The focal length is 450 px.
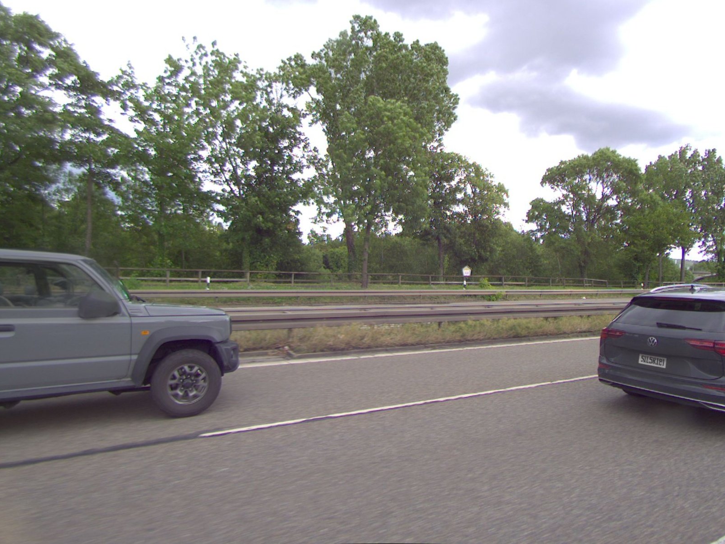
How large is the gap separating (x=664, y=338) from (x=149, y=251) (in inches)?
1273

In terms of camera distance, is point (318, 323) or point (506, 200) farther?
point (506, 200)

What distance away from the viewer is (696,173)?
179 feet

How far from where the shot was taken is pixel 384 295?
25751mm

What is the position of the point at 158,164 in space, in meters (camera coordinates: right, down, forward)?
(-11.40, -5.81, 26.00)

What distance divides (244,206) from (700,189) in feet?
192

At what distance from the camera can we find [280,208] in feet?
107

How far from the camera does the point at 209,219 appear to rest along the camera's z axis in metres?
33.8

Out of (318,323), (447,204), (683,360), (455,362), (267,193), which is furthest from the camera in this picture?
(447,204)

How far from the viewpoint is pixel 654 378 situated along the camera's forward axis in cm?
376

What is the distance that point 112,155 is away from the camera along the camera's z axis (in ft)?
89.6

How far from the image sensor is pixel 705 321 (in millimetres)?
3925

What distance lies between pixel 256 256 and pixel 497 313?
2063 centimetres

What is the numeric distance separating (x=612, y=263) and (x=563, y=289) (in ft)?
95.0

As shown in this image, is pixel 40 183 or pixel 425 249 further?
pixel 425 249

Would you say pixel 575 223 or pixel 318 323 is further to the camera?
pixel 575 223

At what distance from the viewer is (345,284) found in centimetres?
2674

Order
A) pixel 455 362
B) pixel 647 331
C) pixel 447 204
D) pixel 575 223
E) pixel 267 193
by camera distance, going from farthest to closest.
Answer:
pixel 575 223 → pixel 447 204 → pixel 267 193 → pixel 455 362 → pixel 647 331

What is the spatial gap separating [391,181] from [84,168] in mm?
17867

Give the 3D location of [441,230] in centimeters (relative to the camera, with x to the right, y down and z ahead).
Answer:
(658, -331, 3664)

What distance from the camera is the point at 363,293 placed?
25245 mm

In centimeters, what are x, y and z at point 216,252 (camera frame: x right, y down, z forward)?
(-1131, -147, 3563)

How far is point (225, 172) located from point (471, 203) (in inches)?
815
